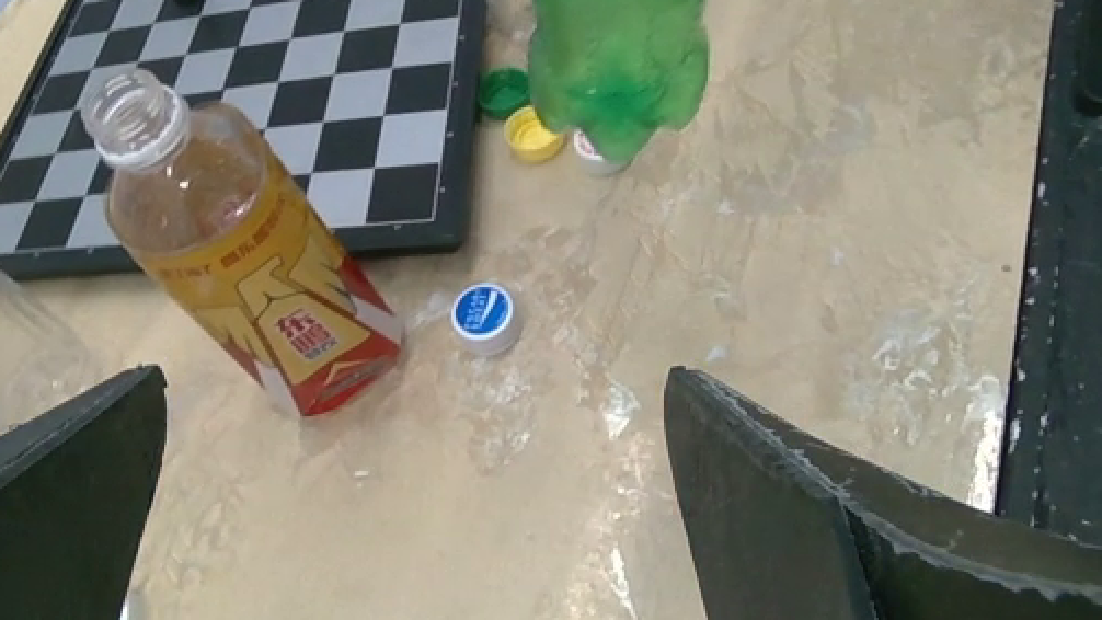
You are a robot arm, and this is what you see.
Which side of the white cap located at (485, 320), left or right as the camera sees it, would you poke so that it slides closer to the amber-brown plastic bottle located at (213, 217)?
right
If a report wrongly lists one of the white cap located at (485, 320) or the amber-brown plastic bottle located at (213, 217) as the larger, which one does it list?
the white cap
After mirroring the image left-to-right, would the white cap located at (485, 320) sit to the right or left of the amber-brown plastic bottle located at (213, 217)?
left
